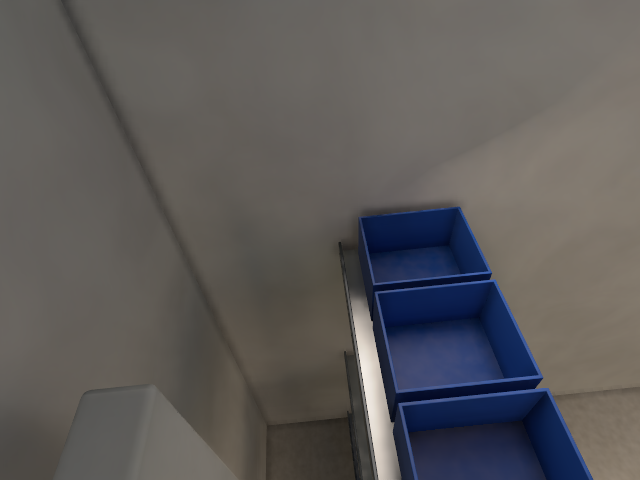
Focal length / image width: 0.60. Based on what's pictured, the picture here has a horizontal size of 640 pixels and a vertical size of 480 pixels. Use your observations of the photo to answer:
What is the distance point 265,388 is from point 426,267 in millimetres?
1285

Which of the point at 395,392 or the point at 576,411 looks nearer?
the point at 395,392

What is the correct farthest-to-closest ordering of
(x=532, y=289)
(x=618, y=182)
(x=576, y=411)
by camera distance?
(x=576, y=411)
(x=532, y=289)
(x=618, y=182)

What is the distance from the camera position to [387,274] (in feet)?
4.198

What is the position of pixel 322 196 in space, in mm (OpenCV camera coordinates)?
(8, -132, 1191)

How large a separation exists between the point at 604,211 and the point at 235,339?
1506mm

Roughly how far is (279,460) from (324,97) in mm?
2232

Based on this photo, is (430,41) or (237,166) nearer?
(430,41)

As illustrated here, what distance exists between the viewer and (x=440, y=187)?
3.939ft

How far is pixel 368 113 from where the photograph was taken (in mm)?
1004

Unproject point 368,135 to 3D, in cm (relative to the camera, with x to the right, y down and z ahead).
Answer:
(13.0, -28.0, 105.0)

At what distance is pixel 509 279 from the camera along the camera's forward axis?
1.576 metres

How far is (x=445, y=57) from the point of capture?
916mm

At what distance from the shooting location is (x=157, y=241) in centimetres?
112.2

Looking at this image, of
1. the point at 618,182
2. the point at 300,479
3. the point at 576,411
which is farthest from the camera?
the point at 576,411

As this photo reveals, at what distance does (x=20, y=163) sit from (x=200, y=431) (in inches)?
40.53

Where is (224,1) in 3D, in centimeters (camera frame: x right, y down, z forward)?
(-19.5, -48.6, 80.0)

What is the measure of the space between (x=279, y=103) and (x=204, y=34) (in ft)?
0.722

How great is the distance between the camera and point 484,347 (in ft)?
3.551

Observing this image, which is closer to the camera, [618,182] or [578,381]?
[618,182]

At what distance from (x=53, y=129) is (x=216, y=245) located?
0.649 metres

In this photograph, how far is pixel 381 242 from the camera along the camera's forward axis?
4.300 ft

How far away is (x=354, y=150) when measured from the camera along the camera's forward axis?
108.1 centimetres
